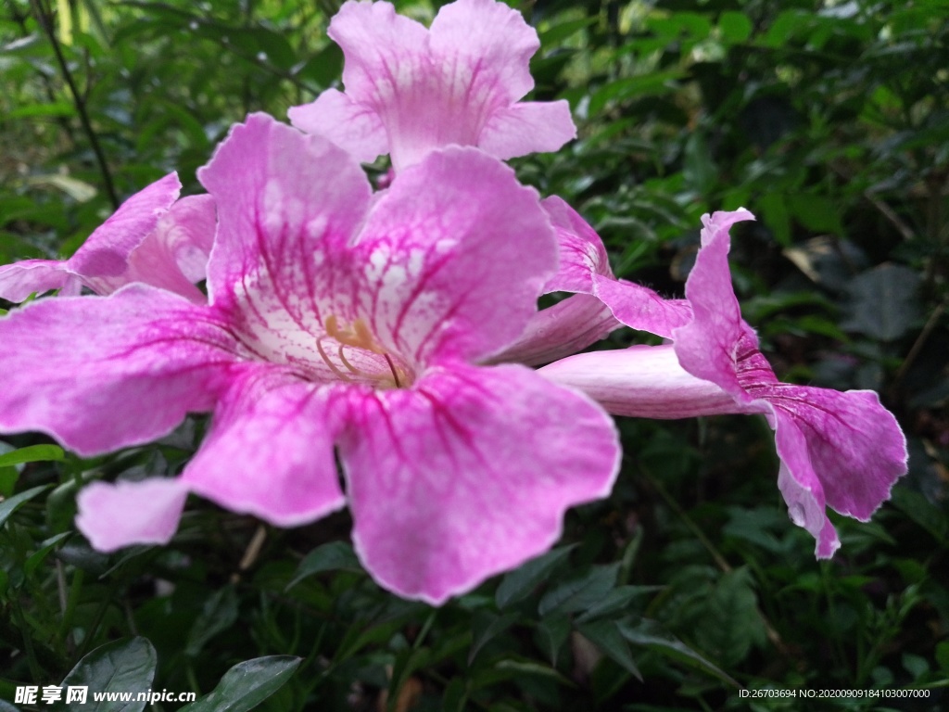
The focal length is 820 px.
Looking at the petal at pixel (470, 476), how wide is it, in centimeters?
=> 2.7 centimeters
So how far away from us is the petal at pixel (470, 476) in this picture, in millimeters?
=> 81 millimeters
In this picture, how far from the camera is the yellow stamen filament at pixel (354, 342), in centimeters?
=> 10.7 centimeters
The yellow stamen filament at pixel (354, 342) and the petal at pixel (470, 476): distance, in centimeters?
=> 3.3 centimeters
